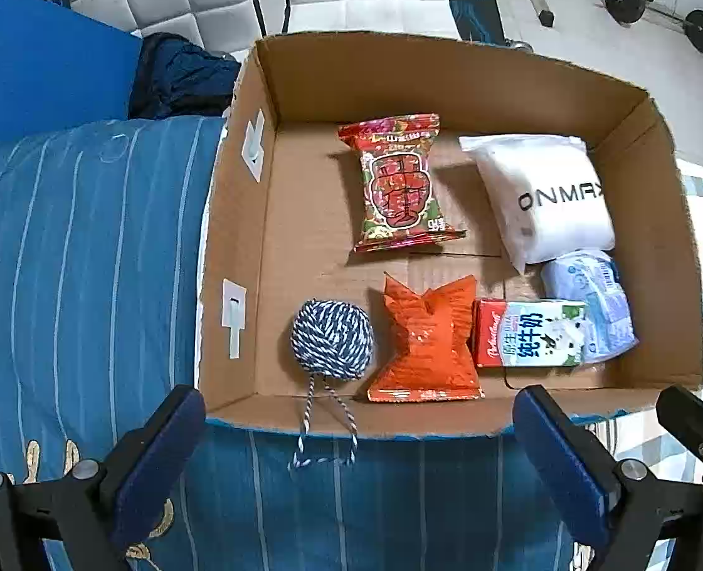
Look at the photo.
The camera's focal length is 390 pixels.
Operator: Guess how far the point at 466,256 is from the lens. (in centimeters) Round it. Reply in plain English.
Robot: The z-distance from the camera to the point at 466,256 is 32 centimeters.
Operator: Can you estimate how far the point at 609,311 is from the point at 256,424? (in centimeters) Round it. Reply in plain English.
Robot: The Euclidean distance from the point at 256,424 to the point at 609,311 measures 27 centimeters.
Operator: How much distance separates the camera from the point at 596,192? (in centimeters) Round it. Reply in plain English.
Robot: From where the picture was taken, the point at 596,192 is about 26 centimeters away.
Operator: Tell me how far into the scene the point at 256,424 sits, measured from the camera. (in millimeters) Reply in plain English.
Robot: In camera coordinates, the point at 256,424 has a depth of 188 millimeters.
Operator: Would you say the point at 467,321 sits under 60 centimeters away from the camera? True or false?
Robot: True.
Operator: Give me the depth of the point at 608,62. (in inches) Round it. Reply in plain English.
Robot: From the lens, the point at 608,62 is about 52 inches away.
